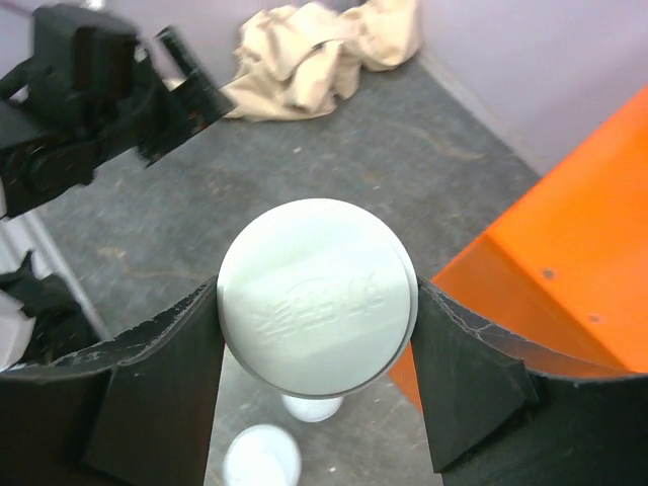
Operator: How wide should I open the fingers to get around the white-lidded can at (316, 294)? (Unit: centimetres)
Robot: Somewhere near 6.7 cm.
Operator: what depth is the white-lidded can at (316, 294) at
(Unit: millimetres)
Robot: Looks like 130 mm.
